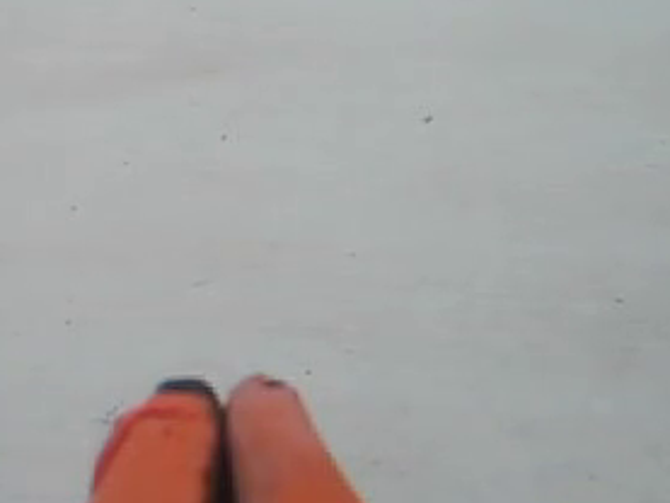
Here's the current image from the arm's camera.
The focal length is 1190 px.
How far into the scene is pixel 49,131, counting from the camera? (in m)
Around 0.479 meters.
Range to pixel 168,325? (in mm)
Around 396 millimeters.
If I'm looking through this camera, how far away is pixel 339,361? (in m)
Around 0.391 meters.
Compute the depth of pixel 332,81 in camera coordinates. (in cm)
Around 52.5 centimeters.
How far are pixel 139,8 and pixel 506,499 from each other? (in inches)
Around 12.4 inches.
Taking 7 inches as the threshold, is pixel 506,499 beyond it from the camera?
Yes.
